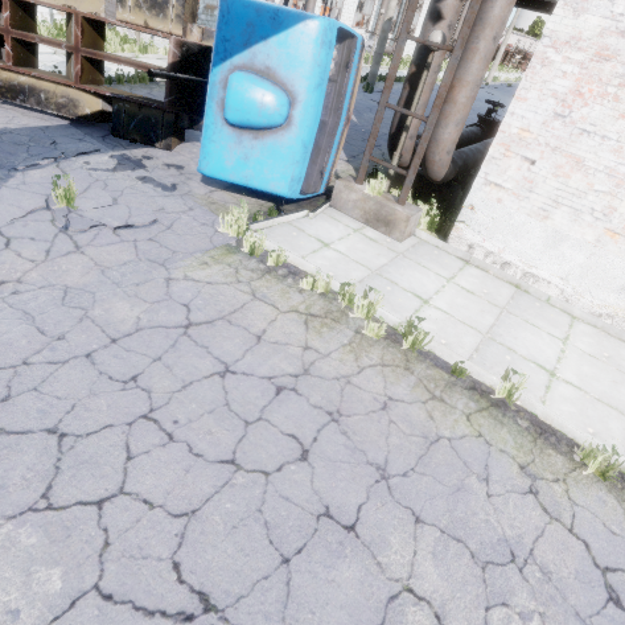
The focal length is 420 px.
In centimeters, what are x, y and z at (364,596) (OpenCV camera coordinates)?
(39, 215, 336)

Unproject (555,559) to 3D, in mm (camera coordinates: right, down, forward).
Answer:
(2164, 2189, 3950)

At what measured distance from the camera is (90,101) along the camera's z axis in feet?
29.6

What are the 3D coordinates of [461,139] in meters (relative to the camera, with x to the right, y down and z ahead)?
(4.07, -4.75, 11.36)

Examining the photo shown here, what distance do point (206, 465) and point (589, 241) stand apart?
22.6 feet

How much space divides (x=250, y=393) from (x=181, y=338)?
1.10 m

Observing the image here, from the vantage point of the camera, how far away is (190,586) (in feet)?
10.3

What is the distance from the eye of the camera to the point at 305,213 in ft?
26.7

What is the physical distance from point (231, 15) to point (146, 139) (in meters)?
4.02

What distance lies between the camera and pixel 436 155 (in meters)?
8.24

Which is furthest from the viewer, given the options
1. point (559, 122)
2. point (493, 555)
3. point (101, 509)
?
point (559, 122)

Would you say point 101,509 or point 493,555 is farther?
point 493,555

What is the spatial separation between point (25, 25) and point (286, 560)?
11.3m

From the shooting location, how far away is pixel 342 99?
755 centimetres

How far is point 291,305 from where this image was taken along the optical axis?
5.92 m

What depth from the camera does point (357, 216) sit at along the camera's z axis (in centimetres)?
854

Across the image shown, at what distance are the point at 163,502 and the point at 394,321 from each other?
3.70 m

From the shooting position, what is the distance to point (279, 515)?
12.0ft

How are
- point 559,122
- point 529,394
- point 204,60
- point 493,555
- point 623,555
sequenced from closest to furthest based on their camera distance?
point 493,555 < point 623,555 < point 529,394 < point 559,122 < point 204,60

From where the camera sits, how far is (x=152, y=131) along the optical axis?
9063mm

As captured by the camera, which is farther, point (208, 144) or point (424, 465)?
point (208, 144)

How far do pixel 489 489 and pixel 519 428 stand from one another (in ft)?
3.53

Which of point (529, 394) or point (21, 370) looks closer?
point (21, 370)
